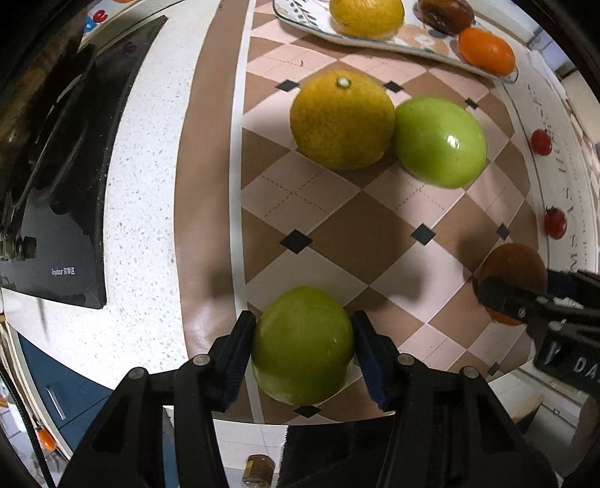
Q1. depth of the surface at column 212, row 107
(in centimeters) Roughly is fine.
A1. 15 cm

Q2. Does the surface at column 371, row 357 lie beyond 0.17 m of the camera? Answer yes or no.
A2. no

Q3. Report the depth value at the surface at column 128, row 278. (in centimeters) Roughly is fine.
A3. 15 cm

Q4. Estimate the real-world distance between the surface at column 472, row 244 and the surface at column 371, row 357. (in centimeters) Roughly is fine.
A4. 13 cm

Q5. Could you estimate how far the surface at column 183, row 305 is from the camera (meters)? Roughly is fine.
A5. 0.15 m

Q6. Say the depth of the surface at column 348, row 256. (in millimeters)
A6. 141 mm

